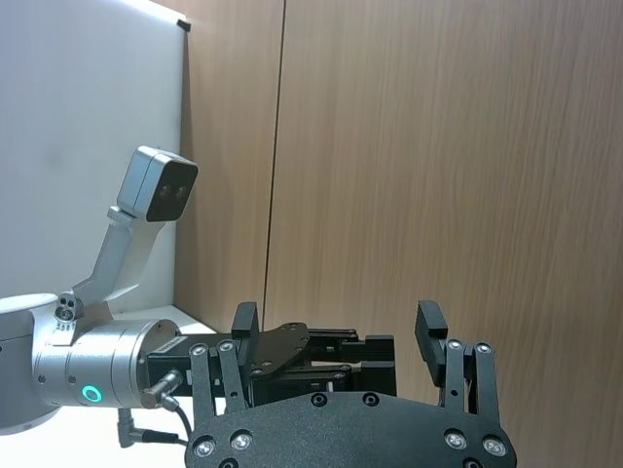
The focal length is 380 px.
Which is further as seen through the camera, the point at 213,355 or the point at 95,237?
the point at 95,237

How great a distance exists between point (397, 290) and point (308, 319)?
0.590 feet

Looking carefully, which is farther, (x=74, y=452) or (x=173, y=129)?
(x=173, y=129)

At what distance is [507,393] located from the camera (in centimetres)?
40.3

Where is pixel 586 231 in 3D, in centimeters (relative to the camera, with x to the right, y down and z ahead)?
(25.2, -0.2, 34.9)

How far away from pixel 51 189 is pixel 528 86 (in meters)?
0.817

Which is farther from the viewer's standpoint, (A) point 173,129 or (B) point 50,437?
(A) point 173,129

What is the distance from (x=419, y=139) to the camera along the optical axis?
0.467 metres

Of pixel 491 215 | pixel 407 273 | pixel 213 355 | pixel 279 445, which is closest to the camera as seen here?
pixel 279 445

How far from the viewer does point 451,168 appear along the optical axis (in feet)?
1.442

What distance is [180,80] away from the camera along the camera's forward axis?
2.882 feet

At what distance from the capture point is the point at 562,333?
365mm

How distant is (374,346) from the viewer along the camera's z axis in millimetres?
214

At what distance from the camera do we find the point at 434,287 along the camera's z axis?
1.502ft

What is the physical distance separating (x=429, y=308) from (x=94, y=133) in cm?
82.3

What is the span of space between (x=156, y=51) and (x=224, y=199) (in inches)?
14.49

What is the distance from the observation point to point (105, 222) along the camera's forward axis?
0.827m

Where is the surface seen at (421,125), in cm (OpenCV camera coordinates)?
(13.1, -13.2, 46.5)

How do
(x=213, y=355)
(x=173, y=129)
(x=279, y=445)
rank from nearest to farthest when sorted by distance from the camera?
(x=279, y=445) < (x=213, y=355) < (x=173, y=129)

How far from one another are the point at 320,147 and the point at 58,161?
1.752 ft

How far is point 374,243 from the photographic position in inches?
20.44

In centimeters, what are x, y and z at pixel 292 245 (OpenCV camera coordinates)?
(-3.5, 1.9, 63.8)
